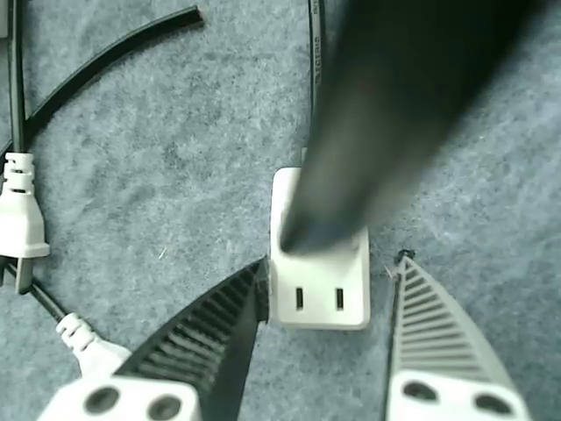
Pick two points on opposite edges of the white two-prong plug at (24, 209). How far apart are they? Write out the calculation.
True span ≈ 5.2 cm
Edge pixels: (24, 153), (24, 292)
Span in the image = 292 - 153 = 139 px
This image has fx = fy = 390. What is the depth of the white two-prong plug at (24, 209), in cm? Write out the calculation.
Depth = focal length * true span / span in the image = 390 * 5.2 / 139 = 14.6 cm
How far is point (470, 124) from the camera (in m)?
0.125
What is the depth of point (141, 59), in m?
0.143
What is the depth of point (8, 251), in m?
0.142
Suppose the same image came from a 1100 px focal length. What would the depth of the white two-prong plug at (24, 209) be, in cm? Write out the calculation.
Depth = focal length * true span / span in the image = 1100 * 5.2 / 139 = 41.2 cm
